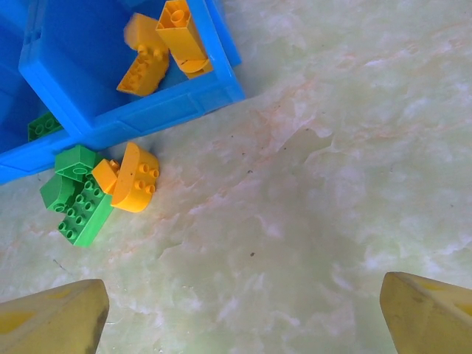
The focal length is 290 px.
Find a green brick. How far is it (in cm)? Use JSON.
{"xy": [91, 210], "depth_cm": 28.1}
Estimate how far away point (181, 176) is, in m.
0.282
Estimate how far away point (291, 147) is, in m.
0.252
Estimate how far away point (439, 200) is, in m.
0.201
